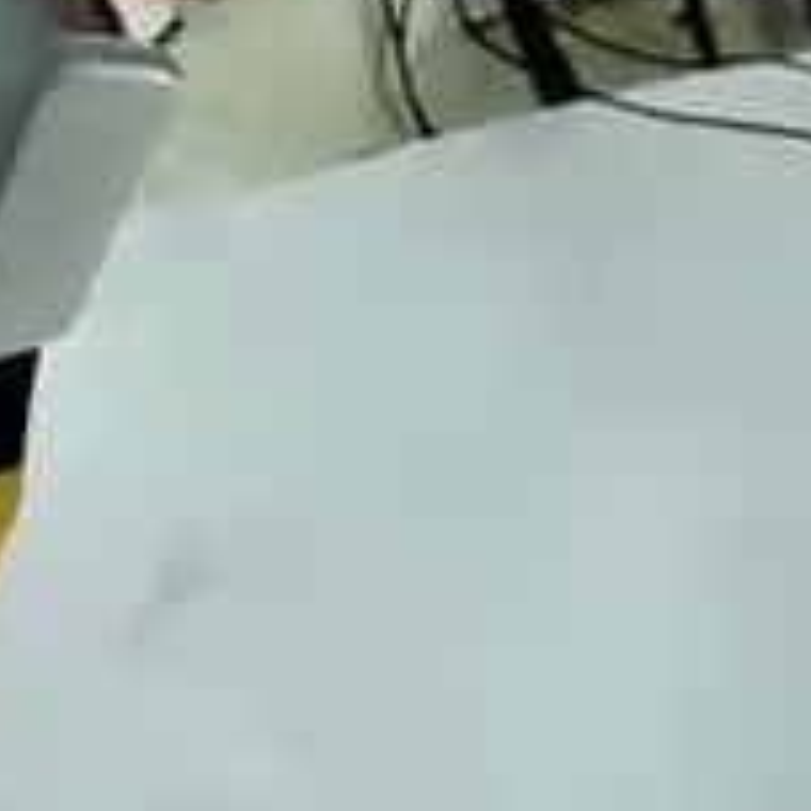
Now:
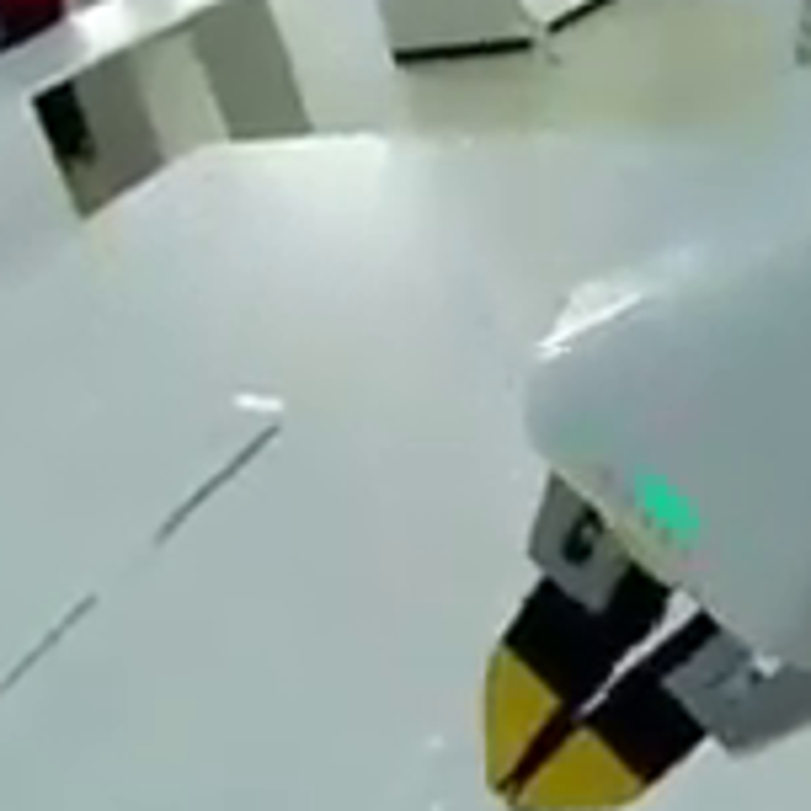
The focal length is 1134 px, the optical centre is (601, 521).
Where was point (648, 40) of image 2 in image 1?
[225, 56]
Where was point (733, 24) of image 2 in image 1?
[303, 12]
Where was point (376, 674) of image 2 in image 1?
out of view
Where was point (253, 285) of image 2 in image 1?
out of view
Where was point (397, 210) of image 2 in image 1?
out of view
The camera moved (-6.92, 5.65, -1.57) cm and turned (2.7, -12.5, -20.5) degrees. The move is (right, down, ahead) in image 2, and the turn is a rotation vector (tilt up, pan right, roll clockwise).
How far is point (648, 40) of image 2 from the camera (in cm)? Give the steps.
In image 1: (225, 56)
Lens distortion: too large to triangulate
Depth ~ 382.7 cm
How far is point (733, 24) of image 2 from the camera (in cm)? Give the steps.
In image 1: (303, 12)
Lens distortion: too large to triangulate
Depth ~ 381.6 cm
